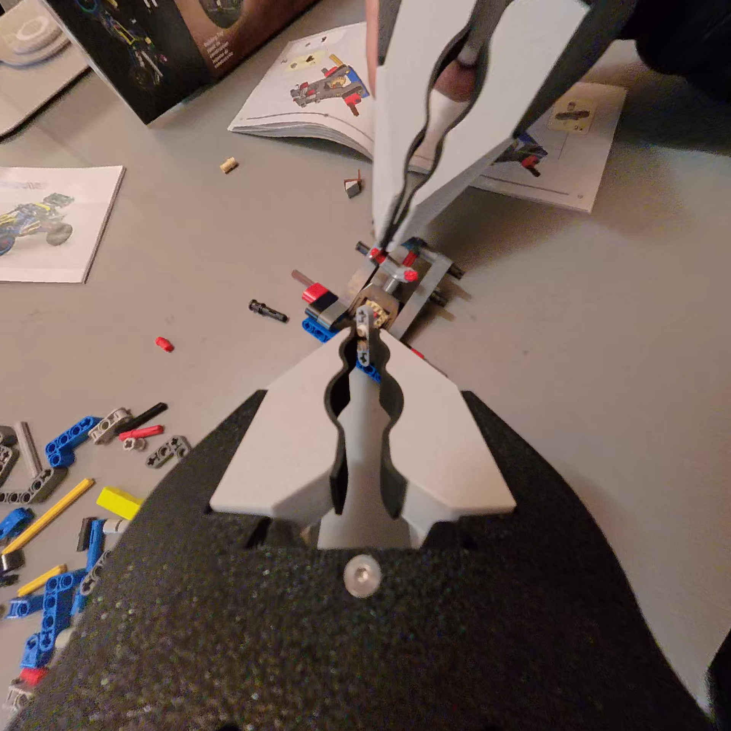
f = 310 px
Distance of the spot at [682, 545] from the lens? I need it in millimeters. 133 mm
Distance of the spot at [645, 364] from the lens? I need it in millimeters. 156 mm
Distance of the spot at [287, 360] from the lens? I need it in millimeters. 182 mm
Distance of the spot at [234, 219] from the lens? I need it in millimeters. 216 mm
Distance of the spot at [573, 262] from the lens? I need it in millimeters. 176 mm
